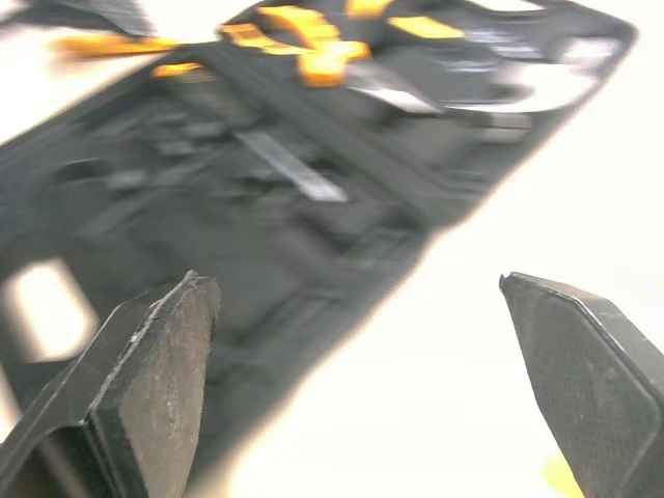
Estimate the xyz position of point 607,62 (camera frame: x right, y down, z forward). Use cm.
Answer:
(16.4, -11.1, 23.7)

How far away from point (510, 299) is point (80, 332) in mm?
176

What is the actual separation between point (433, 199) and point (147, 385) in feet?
0.515

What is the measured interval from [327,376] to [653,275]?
0.464ft

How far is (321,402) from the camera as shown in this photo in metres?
0.152

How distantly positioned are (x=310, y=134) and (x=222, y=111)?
6.0 cm

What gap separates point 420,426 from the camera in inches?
5.69

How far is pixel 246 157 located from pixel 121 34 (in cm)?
19.3

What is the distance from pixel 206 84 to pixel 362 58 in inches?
3.94

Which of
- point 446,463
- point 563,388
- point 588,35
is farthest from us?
point 588,35

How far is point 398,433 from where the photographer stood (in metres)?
0.144

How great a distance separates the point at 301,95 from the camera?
0.240m

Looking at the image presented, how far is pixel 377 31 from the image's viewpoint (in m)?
0.266

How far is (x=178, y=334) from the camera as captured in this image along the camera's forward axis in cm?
7.3

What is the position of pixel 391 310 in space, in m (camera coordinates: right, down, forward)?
(0.025, 0.025, 0.169)

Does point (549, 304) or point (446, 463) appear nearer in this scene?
point (549, 304)

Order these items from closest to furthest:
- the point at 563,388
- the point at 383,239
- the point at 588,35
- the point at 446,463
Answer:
the point at 563,388 → the point at 446,463 → the point at 383,239 → the point at 588,35

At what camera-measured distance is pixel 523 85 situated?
0.750ft

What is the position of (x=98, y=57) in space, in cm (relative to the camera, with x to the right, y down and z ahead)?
(-17.6, -14.5, 30.2)

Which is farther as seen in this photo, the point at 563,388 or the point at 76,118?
the point at 76,118

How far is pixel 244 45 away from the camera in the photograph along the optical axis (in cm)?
27.3

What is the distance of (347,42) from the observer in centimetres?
26.2

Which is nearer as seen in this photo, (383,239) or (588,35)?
(383,239)
